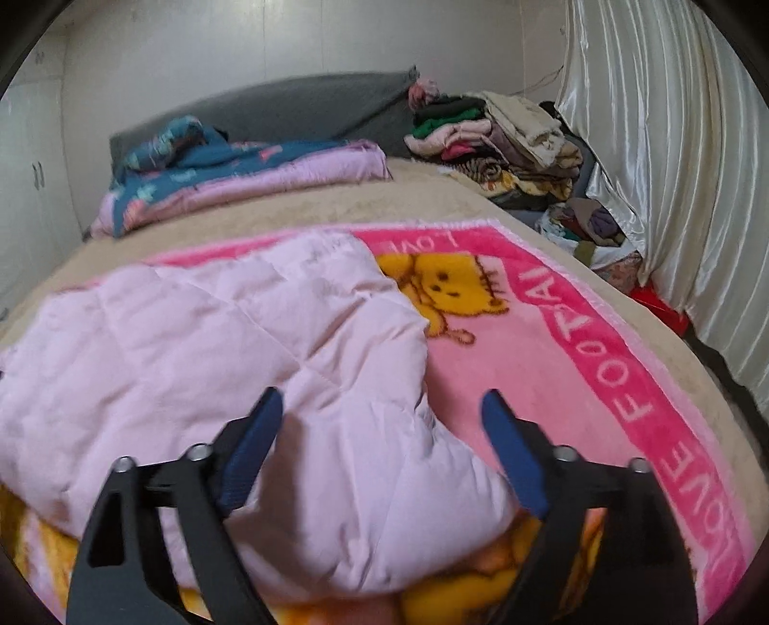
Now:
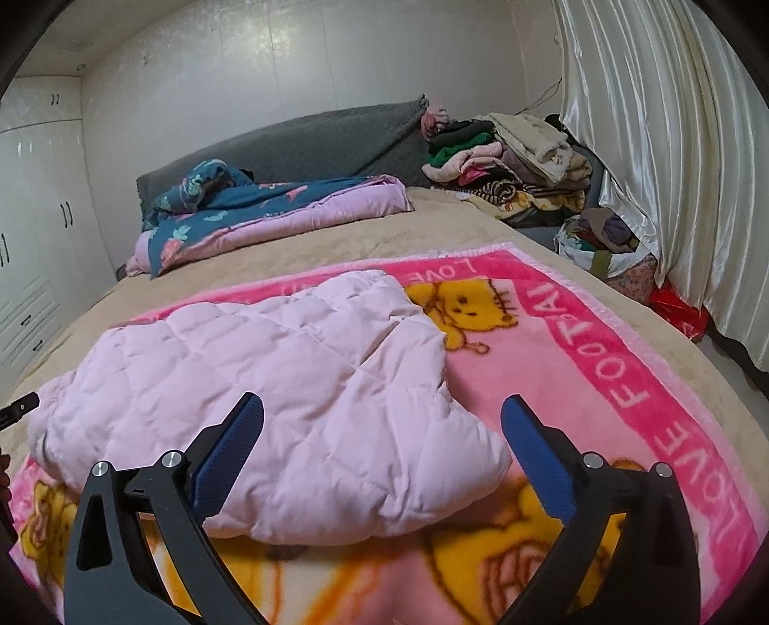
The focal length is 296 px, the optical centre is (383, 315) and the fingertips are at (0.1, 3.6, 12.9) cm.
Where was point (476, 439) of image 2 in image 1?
[472, 487]
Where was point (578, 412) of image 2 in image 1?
[580, 425]
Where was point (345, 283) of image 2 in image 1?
[303, 246]
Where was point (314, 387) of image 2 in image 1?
[237, 392]
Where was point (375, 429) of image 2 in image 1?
[321, 464]
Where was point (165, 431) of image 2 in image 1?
[64, 438]
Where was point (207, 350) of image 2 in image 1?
[123, 326]
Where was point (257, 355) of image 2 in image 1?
[173, 338]
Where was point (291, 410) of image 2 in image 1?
[204, 425]
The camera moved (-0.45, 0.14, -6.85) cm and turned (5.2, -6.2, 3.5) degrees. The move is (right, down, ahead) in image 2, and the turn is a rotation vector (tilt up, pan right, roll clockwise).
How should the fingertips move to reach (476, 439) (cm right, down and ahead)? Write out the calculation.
Match in image 1: (472, 487)
Lens distortion: too large to triangulate
Depth by eye ≈ 15.4 cm
Right of the camera ≈ 5.4 cm
Down from the camera ≈ 7.2 cm
Offset = (right, down, depth) - fingertips = (5.4, 7.2, 15.4) - (0.1, 3.6, 12.9) = (5.3, 3.6, 2.5) cm
Between the fingers? no
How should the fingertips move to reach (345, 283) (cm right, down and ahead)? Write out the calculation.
Match in image 1: (303, 246)
Lens distortion: too large to triangulate
Depth by eye ≈ 34.4 cm
Right of the camera = (x - centre x) × depth / focal length = (345 - 383) × 34.4 / 296 = -4.4 cm
Down from the camera = (y - centre y) × depth / focal length = (283 - 315) × 34.4 / 296 = -3.7 cm
Offset = (right, down, depth) - fingertips = (-4.4, -3.7, 34.4) - (0.1, 3.6, 12.9) = (-4.5, -7.3, 21.5) cm
Between the fingers? no
